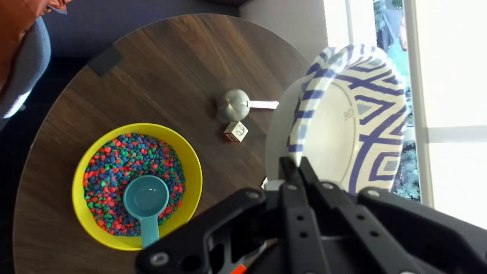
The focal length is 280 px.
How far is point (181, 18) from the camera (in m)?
0.505
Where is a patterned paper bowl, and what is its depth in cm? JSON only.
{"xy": [339, 121], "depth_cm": 22.8}
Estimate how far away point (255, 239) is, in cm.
12.3
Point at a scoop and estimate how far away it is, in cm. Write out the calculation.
Location: (146, 196)
Edge pixels: (133, 216), (168, 201)
Span in the image = √((168 - 133)² + (216 - 201)²) = 38 px
Physical span ≈ 5.1 cm
Distance = focal length × physical span / span in the image = 280 × 5.1 / 38 = 37.6 cm
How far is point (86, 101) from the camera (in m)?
0.410
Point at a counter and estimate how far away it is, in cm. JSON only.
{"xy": [174, 83], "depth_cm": 49.5}
